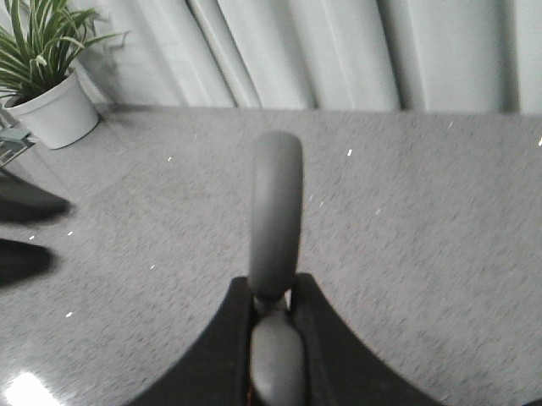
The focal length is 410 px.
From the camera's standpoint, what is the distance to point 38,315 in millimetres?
545

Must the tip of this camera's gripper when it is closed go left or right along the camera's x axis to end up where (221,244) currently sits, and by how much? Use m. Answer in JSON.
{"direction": "left", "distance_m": 0.068}

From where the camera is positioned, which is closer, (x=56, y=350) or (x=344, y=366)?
(x=344, y=366)

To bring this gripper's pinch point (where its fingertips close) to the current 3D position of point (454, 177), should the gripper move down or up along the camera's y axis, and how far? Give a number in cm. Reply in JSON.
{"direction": "up", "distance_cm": 5.1}

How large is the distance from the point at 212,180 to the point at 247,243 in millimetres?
176

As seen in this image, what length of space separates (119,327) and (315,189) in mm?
288

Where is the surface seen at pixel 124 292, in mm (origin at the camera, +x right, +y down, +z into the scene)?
(-187, 122, 520)

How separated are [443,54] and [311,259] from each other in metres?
0.308

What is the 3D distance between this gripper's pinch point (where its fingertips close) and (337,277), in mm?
318

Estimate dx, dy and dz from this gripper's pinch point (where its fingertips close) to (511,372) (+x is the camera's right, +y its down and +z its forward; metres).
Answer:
(0.171, 0.098, 0.186)

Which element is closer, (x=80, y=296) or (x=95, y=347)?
(x=95, y=347)

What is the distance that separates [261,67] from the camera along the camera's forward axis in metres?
0.712

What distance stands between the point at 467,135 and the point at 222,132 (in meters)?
0.421

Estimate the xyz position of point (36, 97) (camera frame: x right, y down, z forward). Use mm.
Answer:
(-517, -210, 912)

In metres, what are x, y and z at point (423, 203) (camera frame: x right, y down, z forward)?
(0.165, 0.010, 0.461)

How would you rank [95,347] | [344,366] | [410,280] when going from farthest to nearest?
[95,347]
[410,280]
[344,366]

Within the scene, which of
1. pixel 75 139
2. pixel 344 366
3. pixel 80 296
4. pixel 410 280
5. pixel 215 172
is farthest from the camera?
pixel 75 139

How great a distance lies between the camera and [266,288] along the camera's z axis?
9.0 centimetres

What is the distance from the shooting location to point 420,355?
1.099 feet

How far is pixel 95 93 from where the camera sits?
1.133 m

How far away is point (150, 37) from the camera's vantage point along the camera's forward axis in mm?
837

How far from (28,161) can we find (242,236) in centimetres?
75.6

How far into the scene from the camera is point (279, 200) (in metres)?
0.085

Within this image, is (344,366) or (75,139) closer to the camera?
(344,366)

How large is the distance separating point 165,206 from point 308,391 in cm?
60.1

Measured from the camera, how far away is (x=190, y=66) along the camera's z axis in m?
0.822

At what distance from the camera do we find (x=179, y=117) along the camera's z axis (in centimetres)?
89.9
